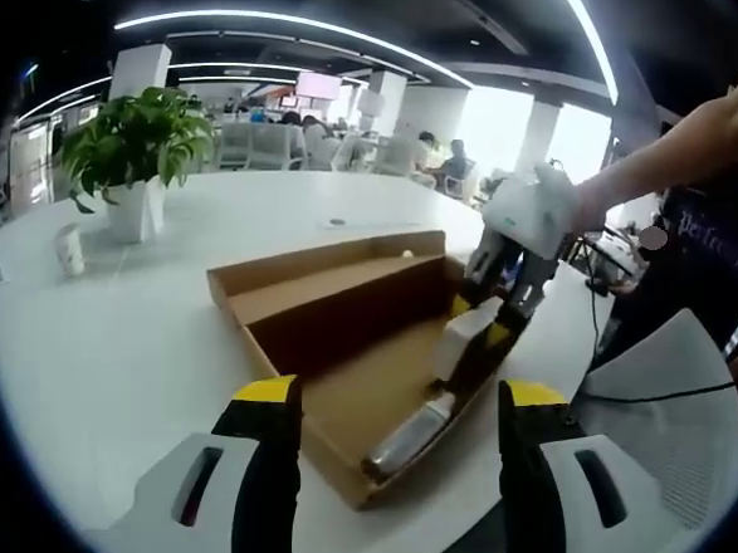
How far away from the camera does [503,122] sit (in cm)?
408.1

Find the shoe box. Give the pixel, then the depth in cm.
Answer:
(357, 343), 31.4 cm

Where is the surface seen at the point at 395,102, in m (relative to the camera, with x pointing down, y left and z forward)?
(-4.167, -0.544, 5.397)

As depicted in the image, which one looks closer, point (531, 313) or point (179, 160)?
point (531, 313)

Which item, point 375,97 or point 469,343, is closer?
point 469,343

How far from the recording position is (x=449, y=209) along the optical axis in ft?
3.179

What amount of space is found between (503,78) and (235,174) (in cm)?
548.1

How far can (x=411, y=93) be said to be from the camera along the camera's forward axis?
17.465ft

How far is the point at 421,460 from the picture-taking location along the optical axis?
198 millimetres

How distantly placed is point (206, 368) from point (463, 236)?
2.254ft

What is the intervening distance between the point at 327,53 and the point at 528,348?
638.3 centimetres

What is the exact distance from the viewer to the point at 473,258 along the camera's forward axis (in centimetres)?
26.9

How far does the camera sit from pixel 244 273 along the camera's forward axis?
0.330 m

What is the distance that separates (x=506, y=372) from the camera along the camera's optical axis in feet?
1.001

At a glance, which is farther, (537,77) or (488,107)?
(488,107)

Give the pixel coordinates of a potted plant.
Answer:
(133, 155)

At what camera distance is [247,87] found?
182.10 inches

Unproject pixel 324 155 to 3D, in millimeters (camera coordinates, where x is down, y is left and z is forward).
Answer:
(-1240, 473, 2527)

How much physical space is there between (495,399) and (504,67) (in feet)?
16.553
